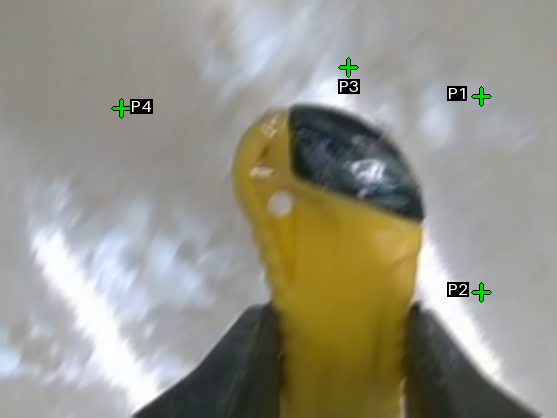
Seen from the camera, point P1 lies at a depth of 27.6 cm.
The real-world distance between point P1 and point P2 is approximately 6.8 cm.
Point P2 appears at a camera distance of 28.1 cm.
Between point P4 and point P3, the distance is 7.7 cm.
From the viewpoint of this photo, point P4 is 27.7 cm away.
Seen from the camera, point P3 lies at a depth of 27.6 cm.
